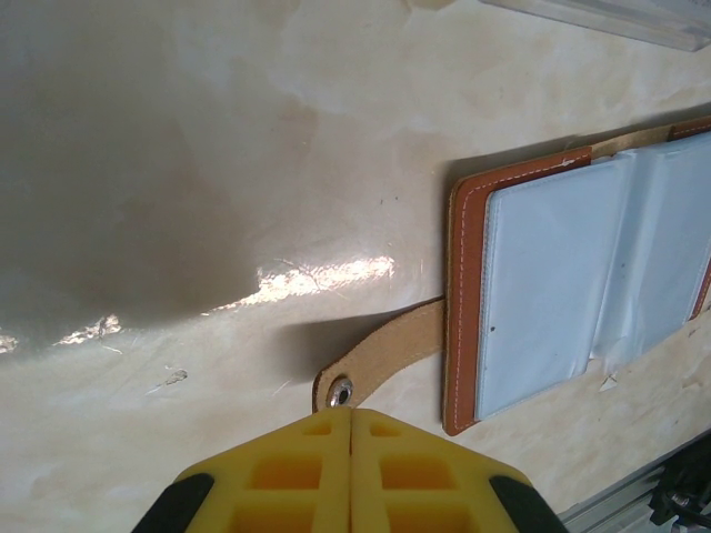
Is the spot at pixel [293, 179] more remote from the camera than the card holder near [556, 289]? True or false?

false

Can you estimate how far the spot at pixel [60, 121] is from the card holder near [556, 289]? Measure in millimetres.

approx. 153 millimetres

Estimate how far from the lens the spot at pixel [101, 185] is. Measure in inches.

approx. 3.5 inches

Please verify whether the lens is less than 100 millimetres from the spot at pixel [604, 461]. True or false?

false

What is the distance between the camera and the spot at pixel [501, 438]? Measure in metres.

approx. 0.200 metres

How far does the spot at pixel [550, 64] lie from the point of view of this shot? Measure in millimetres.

approx. 129 millimetres

